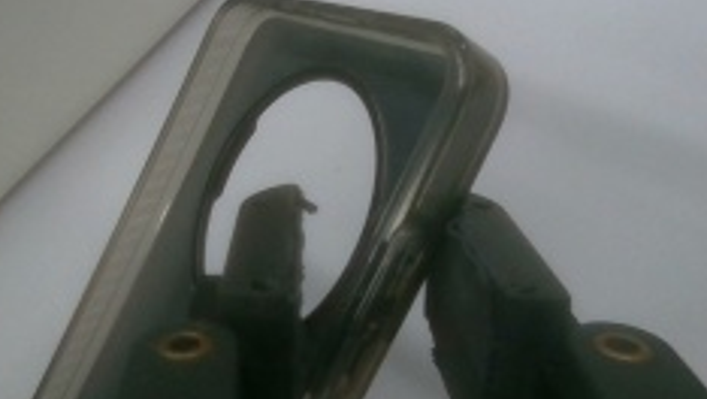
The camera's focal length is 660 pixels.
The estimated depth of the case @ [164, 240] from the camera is 0.121 m.
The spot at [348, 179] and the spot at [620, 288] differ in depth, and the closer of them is the spot at [620, 288].
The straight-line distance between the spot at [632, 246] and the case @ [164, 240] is 0.130 m.
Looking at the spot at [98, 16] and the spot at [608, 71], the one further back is the spot at [98, 16].
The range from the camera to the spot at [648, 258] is 0.184 m.
